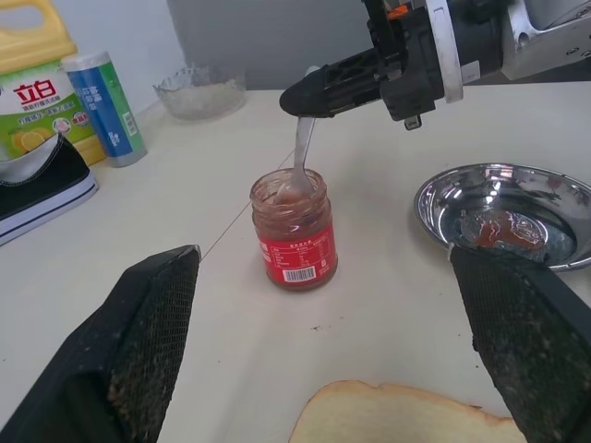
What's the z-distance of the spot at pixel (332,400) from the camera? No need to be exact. Roughly 20 cm
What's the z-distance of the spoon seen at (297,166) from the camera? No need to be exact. Roughly 27 cm
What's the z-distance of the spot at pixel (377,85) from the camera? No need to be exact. Roughly 23 cm
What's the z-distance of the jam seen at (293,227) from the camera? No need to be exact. Roughly 25 cm
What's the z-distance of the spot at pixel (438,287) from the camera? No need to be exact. Roughly 27 cm
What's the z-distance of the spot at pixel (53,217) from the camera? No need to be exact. Roughly 45 cm
